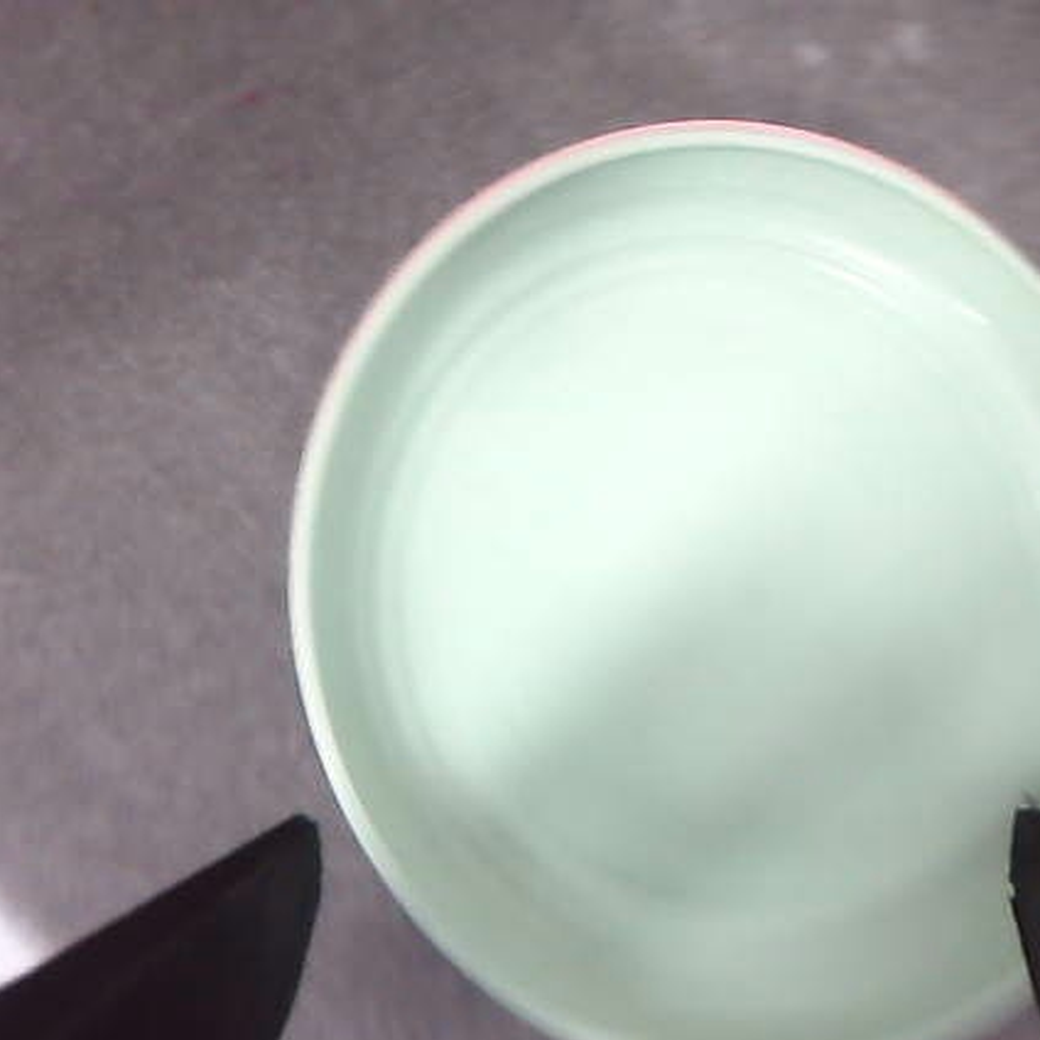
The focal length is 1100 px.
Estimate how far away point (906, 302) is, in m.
0.273
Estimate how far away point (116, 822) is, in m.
0.229
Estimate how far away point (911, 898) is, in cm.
25.9
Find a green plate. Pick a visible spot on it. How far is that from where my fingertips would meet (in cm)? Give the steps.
Where the fingertips would meet: at (676, 850), depth ≈ 12.3 cm
Green plate: at (744, 602), depth ≈ 26.2 cm
Forward = object depth - fingertip depth = 26.2 - 12.3 = 13.9 cm
Right of the fingertips ≈ 1.7 cm
Down from the fingertips ≈ -2.6 cm
Straight-line distance = √(forward² + right² + down²) = √(13.9² + 1.7² + (-2.6)²) = 14.2 cm
